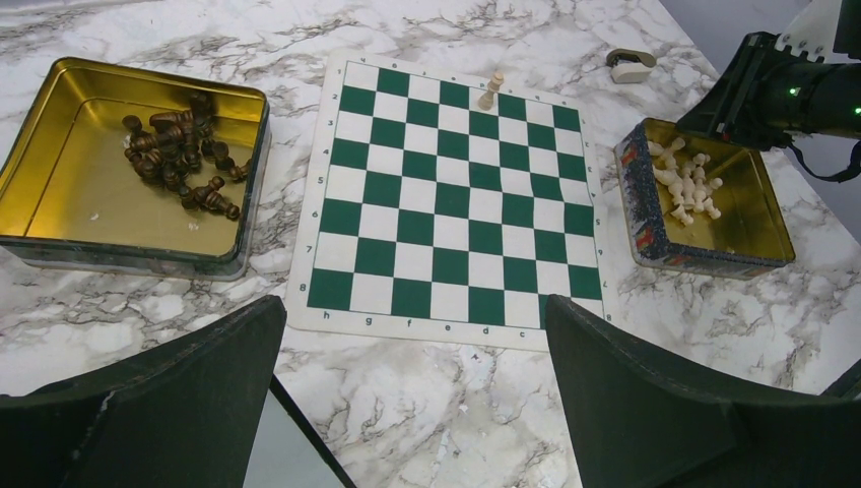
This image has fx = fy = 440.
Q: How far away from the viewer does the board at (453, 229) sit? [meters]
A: ~0.452 meters
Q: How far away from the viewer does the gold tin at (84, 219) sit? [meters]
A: ~0.366 meters
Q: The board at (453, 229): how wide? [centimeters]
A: ~32.8 centimeters
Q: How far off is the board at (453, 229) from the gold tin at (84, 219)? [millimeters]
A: ~325 millimeters
